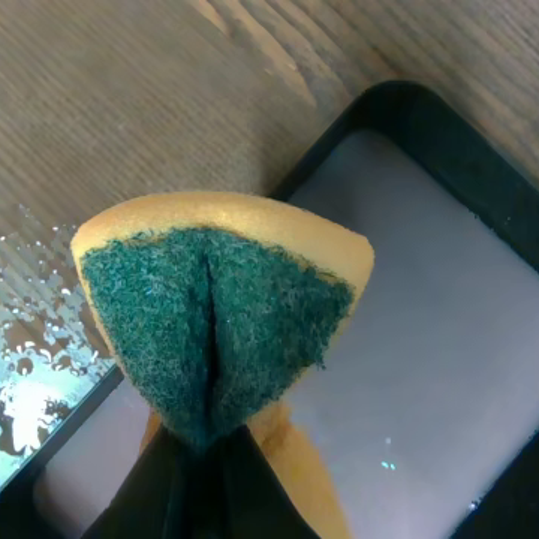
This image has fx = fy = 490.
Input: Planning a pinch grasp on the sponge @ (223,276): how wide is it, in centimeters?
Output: About 4.5 centimeters.
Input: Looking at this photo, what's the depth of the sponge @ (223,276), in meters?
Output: 0.083 meters from the camera.
